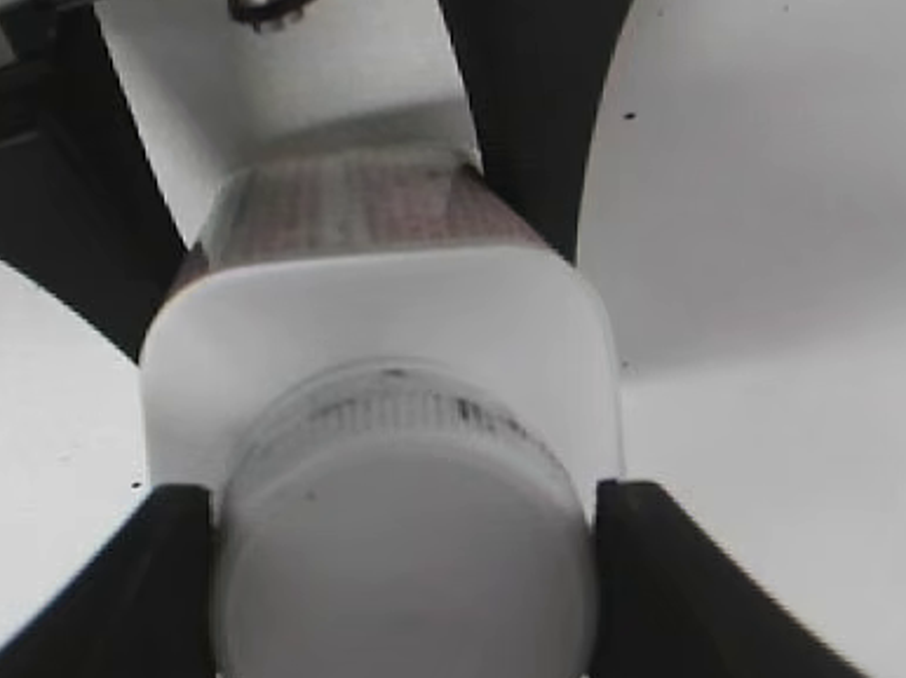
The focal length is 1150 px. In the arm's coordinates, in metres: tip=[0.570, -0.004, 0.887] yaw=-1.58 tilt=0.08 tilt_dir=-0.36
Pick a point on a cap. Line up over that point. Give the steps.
Cap: pixel (402, 618)
Spot straight below the gripper: (407, 572)
Gap right in the picture ≈ -0.001 m
Gap up in the picture ≈ 0.001 m
Picture right, in the arm's axes = (cos(yaw), sin(yaw)) = (cos(-1.58), sin(-1.58)) = (-0.009, -1.000)
Picture up, in the arm's axes = (-sin(yaw), cos(yaw)) = (1.000, -0.009)
Move = gap right · picture right + gap up · picture up = -0.001 · (-0.009, -1.000) + 0.001 · (1.000, -0.009) = (0.001, 0.001) m
New position = tip + move = (0.570, -0.004) + (0.001, 0.001) = (0.571, -0.003) m
Distance to move = √(0.001² + 0.001²) = 0.001 m
Lined up to begin with (within 0.02 m)? 0.001 < 0.02, so yes
